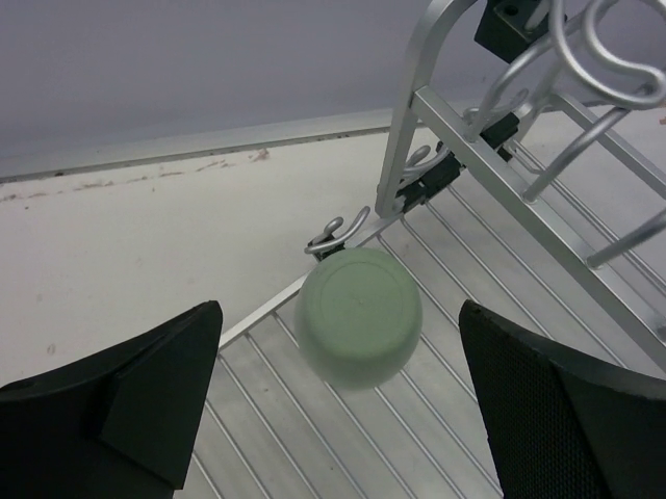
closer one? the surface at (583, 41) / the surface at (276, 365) surface at (583, 41)
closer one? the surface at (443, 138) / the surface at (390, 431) surface at (443, 138)
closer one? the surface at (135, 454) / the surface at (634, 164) surface at (135, 454)
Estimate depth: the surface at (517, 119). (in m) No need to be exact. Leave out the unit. 0.29
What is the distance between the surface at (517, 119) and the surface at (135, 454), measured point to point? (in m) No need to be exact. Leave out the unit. 0.30
